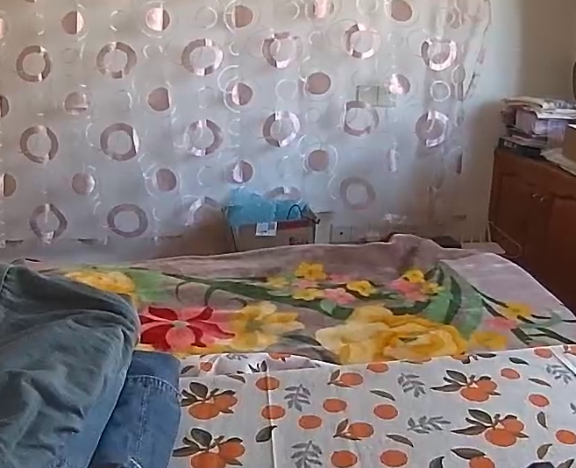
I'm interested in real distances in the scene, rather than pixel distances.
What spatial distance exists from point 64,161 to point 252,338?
50.69 inches

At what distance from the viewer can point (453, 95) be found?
6.984ft

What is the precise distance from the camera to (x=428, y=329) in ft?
3.584

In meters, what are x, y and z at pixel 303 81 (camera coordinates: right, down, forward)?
(0.054, -0.598, 2.049)

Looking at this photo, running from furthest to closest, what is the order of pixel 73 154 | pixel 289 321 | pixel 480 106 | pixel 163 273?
pixel 480 106 → pixel 73 154 → pixel 163 273 → pixel 289 321

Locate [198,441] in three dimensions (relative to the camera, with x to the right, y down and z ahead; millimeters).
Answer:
(-71, 158, 394)

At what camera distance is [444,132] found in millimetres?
2169

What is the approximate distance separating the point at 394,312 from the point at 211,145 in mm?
1154

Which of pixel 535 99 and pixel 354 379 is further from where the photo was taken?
pixel 535 99

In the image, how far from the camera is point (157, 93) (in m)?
1.961

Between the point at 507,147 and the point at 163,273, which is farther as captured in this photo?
the point at 507,147

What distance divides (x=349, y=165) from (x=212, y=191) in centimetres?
55.1

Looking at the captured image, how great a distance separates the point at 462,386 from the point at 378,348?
59.0 cm

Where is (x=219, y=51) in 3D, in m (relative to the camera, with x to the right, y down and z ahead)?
(-0.260, -0.696, 1.957)

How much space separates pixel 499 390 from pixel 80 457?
36.1 cm

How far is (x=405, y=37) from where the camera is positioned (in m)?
2.037

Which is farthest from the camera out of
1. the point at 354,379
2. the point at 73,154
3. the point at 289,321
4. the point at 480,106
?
the point at 480,106

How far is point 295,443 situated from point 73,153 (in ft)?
6.018

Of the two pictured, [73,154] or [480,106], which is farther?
[480,106]

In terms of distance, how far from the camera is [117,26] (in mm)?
1854

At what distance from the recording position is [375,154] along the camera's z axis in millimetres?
2163

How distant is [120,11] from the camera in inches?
72.44

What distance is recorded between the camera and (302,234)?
199.6cm
